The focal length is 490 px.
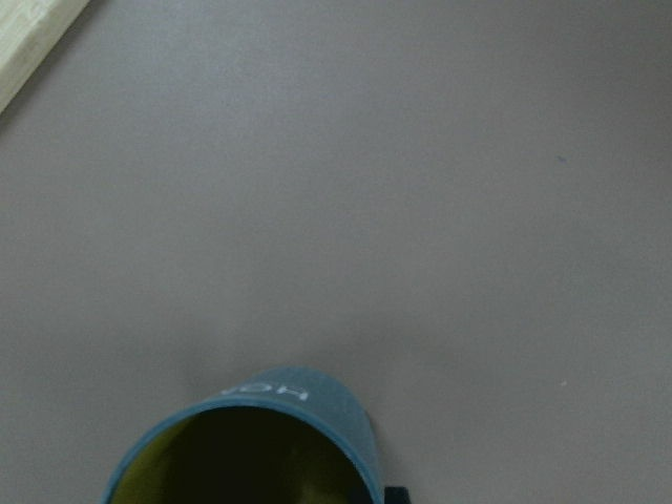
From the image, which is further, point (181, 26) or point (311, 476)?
point (181, 26)

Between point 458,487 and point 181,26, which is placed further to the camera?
point 181,26

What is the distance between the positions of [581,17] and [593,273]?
0.443ft

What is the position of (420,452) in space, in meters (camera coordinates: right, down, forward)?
(0.040, 0.098, 0.235)

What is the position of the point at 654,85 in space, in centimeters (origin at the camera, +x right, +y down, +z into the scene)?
(16.2, -8.4, 24.7)

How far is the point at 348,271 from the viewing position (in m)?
0.248

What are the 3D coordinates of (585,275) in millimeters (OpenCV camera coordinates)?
(122, 12, 238)

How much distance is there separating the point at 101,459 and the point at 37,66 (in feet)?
0.721

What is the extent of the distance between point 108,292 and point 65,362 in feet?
0.140

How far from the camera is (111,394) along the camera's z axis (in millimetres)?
251

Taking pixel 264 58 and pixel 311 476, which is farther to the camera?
pixel 264 58

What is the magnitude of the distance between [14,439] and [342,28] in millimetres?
279

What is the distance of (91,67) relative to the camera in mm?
275

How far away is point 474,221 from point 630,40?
0.411ft

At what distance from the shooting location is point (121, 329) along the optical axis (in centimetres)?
25.5

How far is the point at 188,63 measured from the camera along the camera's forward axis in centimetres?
27.0

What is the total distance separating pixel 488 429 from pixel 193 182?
0.196m

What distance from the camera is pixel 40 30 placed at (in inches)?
10.45

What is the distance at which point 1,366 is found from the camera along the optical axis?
0.846ft

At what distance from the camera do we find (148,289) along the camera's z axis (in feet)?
0.840

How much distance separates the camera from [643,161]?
0.243 meters
